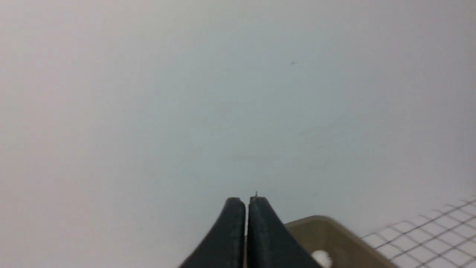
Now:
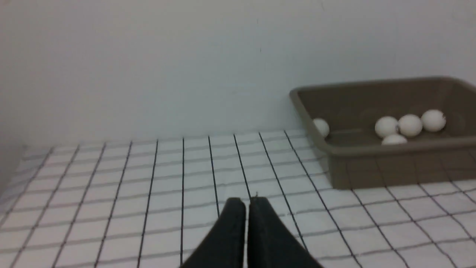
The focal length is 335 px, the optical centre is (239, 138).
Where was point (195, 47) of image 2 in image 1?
[35, 251]
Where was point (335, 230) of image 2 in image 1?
out of view
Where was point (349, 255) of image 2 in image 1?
out of view
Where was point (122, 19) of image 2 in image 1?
out of view
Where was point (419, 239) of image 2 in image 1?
out of view
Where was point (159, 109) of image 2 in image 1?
out of view
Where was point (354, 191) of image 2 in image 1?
out of view
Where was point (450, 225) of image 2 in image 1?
out of view
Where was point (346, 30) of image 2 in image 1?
[204, 197]
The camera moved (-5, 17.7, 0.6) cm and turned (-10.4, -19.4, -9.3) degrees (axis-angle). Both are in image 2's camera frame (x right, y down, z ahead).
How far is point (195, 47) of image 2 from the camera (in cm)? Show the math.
Same point in image 1: (35, 251)
Lens distortion: small
Corrected for the turn = (35, 251) rotated by (10.4, 19.4, 9.3) degrees = (164, 156)
Shift in y = 156 - 47 = 109 px
Pixels from centre = 156 - 138 = 18 px
Depth = (focal length * move down - pixels from centre * move ahead) / shift = (335 * 17.7 - 18 * 0.6) / 109 = (5929.5 - 10.8) / 109 = 5918.7 / 109 = 54.3 cm
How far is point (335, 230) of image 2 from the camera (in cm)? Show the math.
Same point in image 1: out of view, so can't triangulate
Depth by eye ~ 42.2 cm
